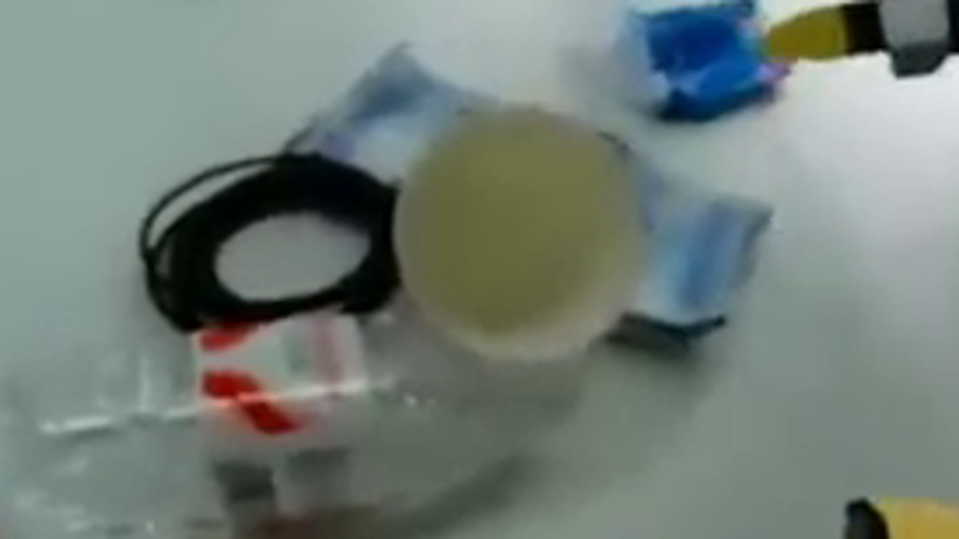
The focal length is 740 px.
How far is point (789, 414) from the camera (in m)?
0.251
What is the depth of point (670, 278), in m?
0.289
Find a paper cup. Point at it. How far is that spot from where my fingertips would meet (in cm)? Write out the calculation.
Where the fingertips would meet: pixel (391, 486), depth ≈ 12.4 cm
Paper cup: pixel (512, 218), depth ≈ 20.3 cm
Ahead = object depth − fingertip depth = 20.3 − 12.4 = 7.9 cm
Right of the fingertips ≈ 3.2 cm
Down from the fingertips ≈ -4.5 cm
Distance = √(ahead² + right² + down²) = √(7.9² + 3.2² + (-4.5)²) = 9.6 cm
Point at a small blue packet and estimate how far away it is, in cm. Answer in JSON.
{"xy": [694, 61], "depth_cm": 43.5}
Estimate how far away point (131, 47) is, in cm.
45.1
